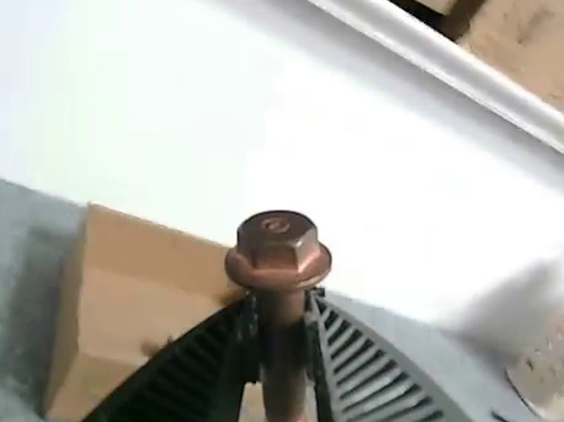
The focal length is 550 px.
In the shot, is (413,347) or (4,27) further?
(413,347)

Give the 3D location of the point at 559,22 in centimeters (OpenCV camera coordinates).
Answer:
(27.8, -18.9, 56.4)

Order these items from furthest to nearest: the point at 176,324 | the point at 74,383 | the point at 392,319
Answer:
the point at 392,319 > the point at 176,324 > the point at 74,383

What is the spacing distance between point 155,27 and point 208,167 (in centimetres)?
14.3

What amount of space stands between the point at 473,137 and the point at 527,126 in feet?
0.181

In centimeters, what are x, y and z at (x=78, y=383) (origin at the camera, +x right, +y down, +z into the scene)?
(-12.5, 10.5, 33.9)

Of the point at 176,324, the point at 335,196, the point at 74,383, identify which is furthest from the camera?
the point at 335,196

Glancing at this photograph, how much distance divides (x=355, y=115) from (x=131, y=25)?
0.233 meters

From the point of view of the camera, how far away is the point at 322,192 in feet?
2.012

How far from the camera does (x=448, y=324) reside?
73.8cm

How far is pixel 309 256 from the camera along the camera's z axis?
0.122 metres

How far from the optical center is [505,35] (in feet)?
1.845

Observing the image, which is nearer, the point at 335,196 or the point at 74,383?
the point at 74,383

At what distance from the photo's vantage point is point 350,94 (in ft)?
1.868

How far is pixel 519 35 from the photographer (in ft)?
1.849

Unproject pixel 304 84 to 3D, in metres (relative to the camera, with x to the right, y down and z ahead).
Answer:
(0.023, -0.126, 0.557)

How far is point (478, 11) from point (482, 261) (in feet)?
0.991

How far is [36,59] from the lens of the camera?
504mm

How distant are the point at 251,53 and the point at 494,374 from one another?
0.501 meters

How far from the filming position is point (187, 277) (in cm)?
51.7

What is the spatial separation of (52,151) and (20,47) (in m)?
0.097

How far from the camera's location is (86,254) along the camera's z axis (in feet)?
1.528

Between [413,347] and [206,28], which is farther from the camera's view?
[413,347]
